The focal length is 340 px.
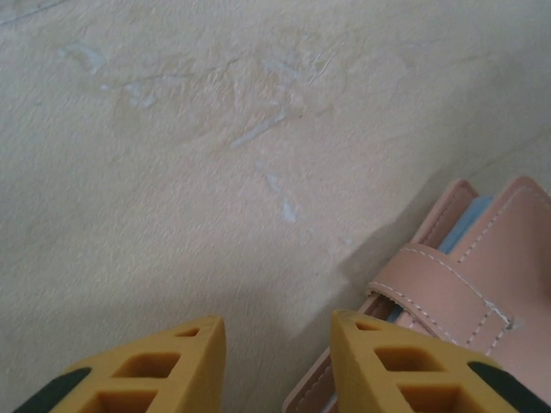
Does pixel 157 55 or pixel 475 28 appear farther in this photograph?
pixel 475 28

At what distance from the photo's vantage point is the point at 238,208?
11.5 centimetres

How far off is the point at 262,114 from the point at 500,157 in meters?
0.108

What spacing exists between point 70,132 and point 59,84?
0.058 feet

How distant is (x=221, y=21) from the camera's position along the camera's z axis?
13.0 centimetres

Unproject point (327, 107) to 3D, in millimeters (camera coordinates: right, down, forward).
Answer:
(22, -38, 132)

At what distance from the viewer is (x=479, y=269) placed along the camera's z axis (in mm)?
100

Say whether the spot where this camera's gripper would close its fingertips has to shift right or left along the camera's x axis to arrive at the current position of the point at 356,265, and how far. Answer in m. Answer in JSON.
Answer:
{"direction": "right", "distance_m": 0.030}

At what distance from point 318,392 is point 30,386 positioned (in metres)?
0.082

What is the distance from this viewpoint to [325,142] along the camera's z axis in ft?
0.421

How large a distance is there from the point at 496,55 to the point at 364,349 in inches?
6.41

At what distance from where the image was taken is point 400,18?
0.151 m

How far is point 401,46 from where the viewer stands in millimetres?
147

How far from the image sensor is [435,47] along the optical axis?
15.2 centimetres

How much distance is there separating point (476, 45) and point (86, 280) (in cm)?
19.2

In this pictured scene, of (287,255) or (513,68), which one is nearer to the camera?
(287,255)

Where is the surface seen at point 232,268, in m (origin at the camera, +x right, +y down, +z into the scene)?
(-0.013, 0.021, 0.110)

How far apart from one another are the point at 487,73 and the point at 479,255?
10.2cm

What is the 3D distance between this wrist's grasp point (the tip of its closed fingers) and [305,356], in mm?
24

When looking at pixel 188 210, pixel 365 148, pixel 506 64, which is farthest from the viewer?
pixel 506 64

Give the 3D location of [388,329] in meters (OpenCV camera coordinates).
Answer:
(0.027, 0.029, 0.078)

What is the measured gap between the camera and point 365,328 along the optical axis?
81 millimetres

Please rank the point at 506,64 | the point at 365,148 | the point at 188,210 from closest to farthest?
the point at 188,210
the point at 365,148
the point at 506,64

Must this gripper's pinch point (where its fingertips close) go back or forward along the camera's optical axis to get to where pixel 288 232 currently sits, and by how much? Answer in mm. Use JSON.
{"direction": "forward", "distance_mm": 24}

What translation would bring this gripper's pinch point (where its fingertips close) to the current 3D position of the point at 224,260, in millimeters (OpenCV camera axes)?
(-17, -16, 17)

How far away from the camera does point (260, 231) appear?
0.378 ft

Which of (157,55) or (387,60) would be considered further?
(387,60)
